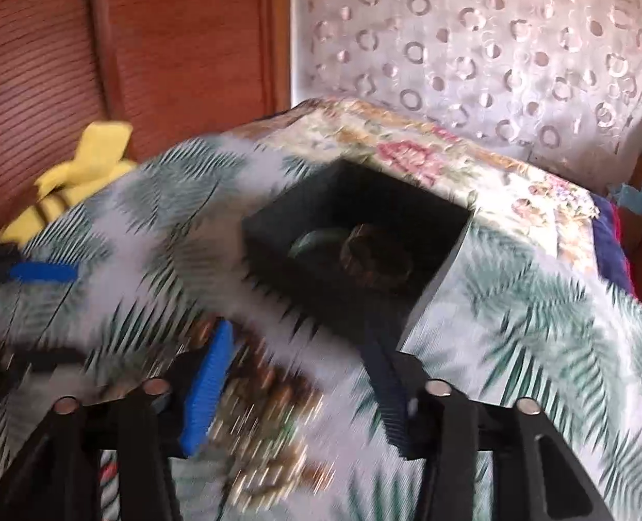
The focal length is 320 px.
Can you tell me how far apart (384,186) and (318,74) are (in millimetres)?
2177

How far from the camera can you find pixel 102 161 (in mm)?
525

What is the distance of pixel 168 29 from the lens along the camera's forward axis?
0.702 m

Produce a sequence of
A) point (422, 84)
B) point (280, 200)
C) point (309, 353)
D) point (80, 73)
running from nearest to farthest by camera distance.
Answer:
point (309, 353) < point (280, 200) < point (80, 73) < point (422, 84)

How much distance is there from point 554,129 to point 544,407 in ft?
6.546

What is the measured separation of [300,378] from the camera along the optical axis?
185mm

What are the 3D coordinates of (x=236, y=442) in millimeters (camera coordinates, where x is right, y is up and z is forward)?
(-45, -102, 152)

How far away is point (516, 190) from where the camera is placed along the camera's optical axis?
3.110ft

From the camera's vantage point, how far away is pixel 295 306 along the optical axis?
0.223m

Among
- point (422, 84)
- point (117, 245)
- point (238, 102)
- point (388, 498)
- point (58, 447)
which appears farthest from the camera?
point (422, 84)

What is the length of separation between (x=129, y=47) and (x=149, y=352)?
2.955 ft

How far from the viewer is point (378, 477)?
0.145 meters

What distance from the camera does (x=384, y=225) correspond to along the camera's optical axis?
0.280 m

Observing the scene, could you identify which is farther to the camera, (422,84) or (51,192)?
(422,84)

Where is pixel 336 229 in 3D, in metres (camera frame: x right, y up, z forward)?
(0.015, 0.028, 0.288)

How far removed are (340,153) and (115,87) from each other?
2.450 feet

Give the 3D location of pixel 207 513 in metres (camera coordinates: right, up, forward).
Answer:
(-0.058, -0.138, 0.123)

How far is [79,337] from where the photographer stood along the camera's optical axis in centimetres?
19.2

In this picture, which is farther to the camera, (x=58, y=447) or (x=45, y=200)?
(x=45, y=200)

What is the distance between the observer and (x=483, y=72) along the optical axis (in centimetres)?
147.2

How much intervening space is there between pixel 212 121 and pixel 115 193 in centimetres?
86.0

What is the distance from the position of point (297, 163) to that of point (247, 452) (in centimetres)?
33.1

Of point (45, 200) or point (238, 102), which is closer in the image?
point (45, 200)
